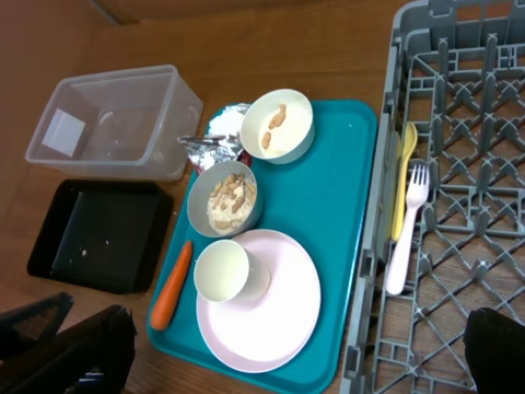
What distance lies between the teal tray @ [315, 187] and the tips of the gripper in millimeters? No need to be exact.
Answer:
About 430mm.
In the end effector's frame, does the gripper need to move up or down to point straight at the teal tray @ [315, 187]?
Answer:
Down.
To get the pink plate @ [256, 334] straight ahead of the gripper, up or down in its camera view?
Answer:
Down.
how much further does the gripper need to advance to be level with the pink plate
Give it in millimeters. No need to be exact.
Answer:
About 284mm.
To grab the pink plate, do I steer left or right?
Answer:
Left.
